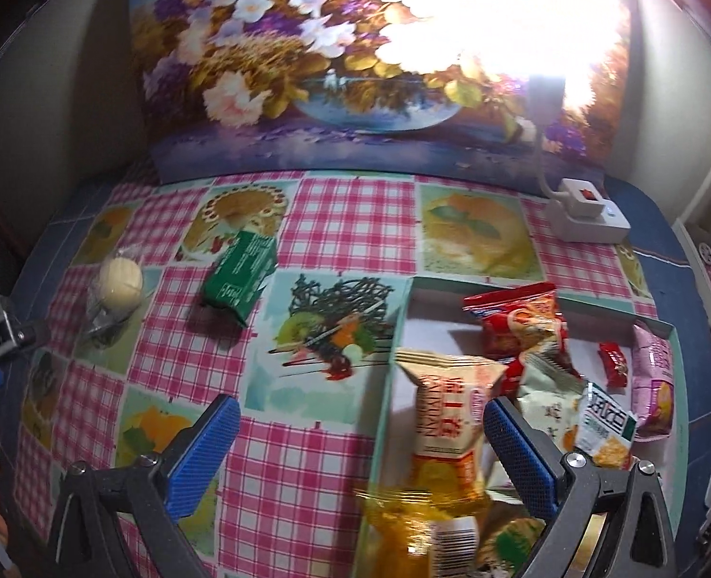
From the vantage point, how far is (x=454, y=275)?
0.767 ft

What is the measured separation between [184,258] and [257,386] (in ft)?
0.531

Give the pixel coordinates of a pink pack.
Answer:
(654, 380)

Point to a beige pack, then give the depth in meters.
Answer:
(449, 404), 0.137 meters

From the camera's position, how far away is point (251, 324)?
0.221 m

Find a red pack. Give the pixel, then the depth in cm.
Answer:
[520, 318], 16.5 cm

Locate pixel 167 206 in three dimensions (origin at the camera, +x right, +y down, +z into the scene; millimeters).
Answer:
(-244, -111, 315)

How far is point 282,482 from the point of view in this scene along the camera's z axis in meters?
0.158

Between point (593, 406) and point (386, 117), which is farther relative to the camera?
point (386, 117)

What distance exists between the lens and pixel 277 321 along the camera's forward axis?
221 mm

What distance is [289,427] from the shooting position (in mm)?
179

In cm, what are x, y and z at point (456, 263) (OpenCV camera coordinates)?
(8.6, -2.3, 24.0)

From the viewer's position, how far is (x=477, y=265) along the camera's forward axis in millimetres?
238

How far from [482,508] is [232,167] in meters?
0.410

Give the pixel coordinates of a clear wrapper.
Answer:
(117, 285)

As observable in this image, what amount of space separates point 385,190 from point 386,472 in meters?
0.256

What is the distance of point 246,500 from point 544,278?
0.300 m

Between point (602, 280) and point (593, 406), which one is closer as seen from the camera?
point (593, 406)

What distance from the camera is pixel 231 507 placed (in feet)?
0.481

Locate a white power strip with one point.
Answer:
(588,212)

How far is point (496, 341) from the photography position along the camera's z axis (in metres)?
0.177

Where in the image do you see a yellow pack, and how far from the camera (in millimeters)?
(421,537), 93 millimeters

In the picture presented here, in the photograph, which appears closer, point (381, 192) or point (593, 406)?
point (593, 406)
